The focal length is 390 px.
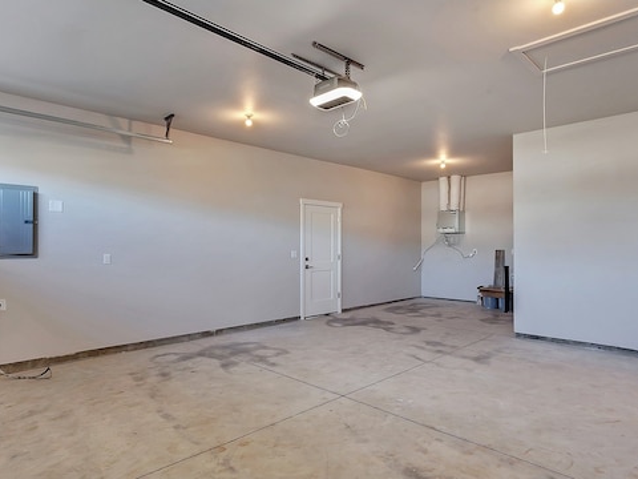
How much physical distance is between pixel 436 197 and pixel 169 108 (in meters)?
6.63

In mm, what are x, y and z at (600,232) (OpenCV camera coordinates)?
(3498, -91, 4891)

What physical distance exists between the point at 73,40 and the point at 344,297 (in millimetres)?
5776

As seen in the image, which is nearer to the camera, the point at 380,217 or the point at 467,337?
the point at 467,337

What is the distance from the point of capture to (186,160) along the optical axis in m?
5.31

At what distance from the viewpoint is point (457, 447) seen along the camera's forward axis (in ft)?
8.32

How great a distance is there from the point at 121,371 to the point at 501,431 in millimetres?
3518

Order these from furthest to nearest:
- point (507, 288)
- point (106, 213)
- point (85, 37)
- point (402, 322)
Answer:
point (507, 288)
point (402, 322)
point (106, 213)
point (85, 37)

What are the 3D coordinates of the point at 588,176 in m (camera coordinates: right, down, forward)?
(3.39, -0.80, 4.95)

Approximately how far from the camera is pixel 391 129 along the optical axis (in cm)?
518

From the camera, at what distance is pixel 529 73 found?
351 cm

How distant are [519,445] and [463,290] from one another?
255 inches

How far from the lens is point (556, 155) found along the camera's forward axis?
17.0ft

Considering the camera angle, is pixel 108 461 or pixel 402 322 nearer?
pixel 108 461

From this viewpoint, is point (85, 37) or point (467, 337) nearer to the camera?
point (85, 37)

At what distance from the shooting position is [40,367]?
13.5ft

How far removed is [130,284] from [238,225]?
1701 millimetres

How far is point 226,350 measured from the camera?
481cm

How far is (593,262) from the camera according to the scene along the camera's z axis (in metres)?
4.93

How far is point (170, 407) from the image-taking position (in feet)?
10.3

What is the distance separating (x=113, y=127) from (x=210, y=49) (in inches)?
91.0

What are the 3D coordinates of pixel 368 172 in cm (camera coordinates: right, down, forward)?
(102, -138, 806)

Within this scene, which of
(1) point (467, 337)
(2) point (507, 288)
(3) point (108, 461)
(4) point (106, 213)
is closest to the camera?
(3) point (108, 461)
